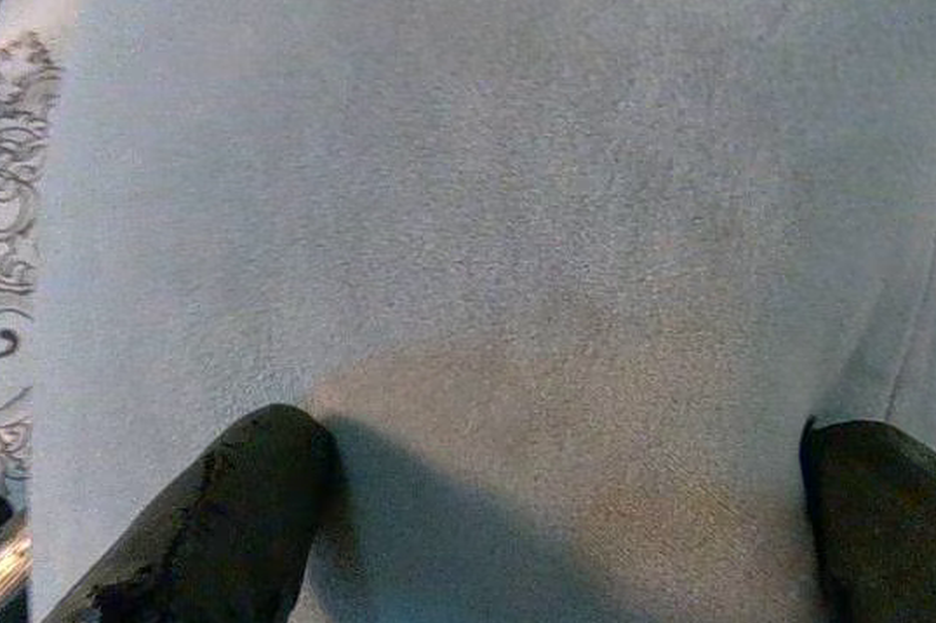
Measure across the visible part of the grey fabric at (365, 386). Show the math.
Physical size ~ 15.4 cm
Endpoints: (39, 386), (933, 386)
Apparent size = 933 - 39 = 894 px
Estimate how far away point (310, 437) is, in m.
0.098
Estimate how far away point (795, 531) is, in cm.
9.0
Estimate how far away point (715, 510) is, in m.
0.090
